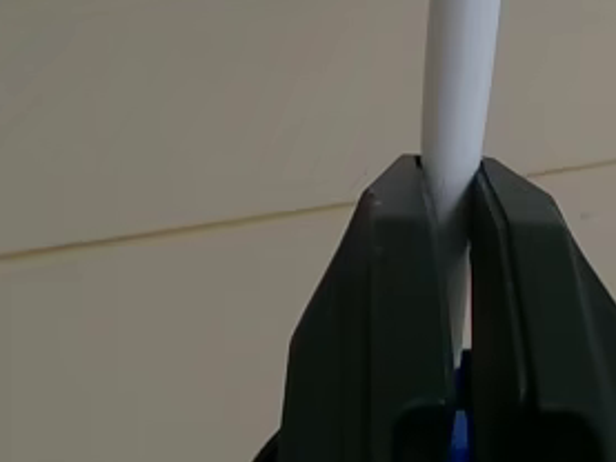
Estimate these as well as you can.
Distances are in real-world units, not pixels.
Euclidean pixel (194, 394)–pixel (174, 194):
14.6 centimetres
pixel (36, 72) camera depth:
62.8 centimetres
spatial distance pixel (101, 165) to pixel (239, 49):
15.1 centimetres
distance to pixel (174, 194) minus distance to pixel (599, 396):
37.0 centimetres
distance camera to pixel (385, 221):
10.7 centimetres
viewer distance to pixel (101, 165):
49.3 centimetres
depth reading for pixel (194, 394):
33.4 centimetres
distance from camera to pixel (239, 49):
59.6 centimetres
